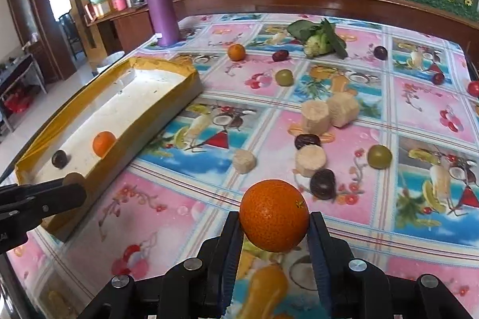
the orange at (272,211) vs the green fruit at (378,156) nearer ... the orange
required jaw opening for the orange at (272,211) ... 3 cm
